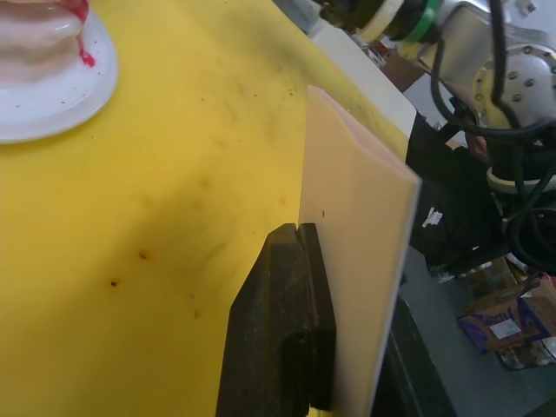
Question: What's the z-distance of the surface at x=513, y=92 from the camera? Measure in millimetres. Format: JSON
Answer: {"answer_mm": 249}

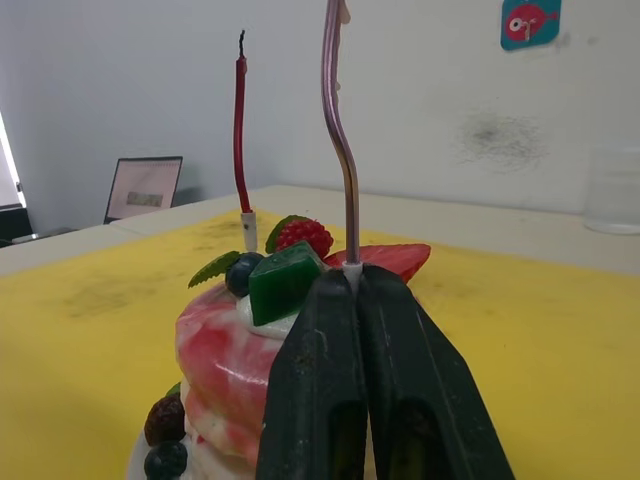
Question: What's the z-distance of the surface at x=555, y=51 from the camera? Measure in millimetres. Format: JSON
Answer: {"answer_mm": 511}

